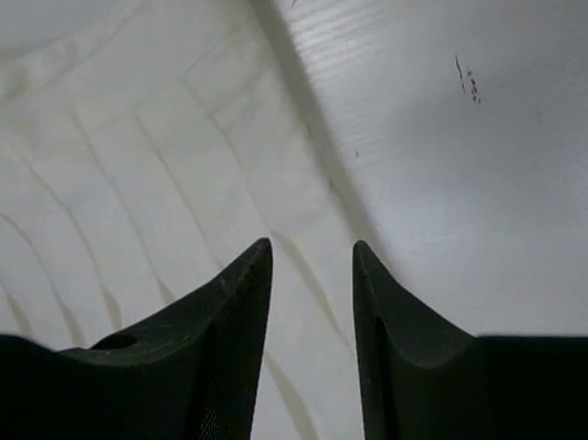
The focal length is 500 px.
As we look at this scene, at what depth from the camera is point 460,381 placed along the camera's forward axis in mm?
43

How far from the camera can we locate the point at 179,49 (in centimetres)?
22.5

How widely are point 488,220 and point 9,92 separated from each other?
247mm

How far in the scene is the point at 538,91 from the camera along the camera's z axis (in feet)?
0.608

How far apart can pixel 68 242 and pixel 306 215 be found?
0.491 feet

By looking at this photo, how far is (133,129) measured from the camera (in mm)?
253

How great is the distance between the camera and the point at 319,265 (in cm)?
25.5

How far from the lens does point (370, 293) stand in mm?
104

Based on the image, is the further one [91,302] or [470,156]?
[91,302]

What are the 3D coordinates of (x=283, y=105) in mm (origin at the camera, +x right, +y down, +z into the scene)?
(-4, -51, 222)

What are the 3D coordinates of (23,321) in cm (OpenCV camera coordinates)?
(-17.8, 6.7, 34.8)

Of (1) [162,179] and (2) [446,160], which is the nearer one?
(2) [446,160]

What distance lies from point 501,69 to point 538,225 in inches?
2.76

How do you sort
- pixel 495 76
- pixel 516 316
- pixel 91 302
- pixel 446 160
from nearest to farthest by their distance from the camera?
pixel 495 76
pixel 446 160
pixel 516 316
pixel 91 302

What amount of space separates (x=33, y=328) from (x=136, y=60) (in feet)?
0.683

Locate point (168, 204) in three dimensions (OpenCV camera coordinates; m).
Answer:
(-0.065, -0.009, 0.267)

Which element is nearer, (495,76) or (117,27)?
(495,76)

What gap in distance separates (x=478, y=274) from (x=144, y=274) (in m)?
0.183

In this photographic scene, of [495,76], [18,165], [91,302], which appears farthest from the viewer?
[91,302]

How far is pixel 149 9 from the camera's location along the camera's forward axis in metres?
0.221

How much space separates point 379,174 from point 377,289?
124mm

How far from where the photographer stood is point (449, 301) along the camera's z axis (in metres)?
0.241

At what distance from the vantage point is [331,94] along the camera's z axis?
21.2 centimetres
